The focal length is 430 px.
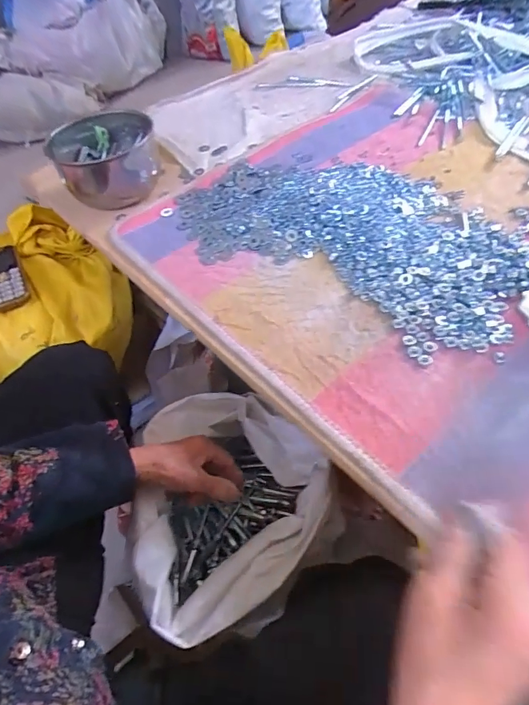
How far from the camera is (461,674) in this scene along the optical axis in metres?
0.220

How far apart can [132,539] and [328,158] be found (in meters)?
0.648

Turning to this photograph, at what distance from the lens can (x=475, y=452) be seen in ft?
1.297

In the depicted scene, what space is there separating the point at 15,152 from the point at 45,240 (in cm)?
138.4

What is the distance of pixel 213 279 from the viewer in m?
0.557

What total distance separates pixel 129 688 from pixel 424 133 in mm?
873

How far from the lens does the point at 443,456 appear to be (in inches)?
15.63

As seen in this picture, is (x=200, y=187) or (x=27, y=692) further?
(x=200, y=187)

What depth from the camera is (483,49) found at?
0.884m

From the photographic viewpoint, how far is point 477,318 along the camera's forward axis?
479 mm

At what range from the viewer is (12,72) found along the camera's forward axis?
5.438 feet

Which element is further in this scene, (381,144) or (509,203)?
(381,144)

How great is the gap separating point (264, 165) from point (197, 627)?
64.7 cm

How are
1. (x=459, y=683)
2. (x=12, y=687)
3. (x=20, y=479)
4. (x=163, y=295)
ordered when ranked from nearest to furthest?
(x=459, y=683)
(x=12, y=687)
(x=20, y=479)
(x=163, y=295)

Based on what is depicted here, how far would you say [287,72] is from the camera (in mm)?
909

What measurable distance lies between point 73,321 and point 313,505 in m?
0.442

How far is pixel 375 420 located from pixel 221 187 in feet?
1.445

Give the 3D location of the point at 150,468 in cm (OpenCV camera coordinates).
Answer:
(-12.7, 12.9, 47.7)

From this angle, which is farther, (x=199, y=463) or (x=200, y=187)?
(x=200, y=187)

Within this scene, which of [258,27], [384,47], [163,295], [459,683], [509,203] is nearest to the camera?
[459,683]

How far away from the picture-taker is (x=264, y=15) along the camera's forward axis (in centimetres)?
202.4

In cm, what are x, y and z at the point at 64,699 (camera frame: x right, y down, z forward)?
(-12.5, 21.7, 26.9)

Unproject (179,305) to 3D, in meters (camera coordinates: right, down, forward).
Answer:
(-0.106, -0.059, 0.533)
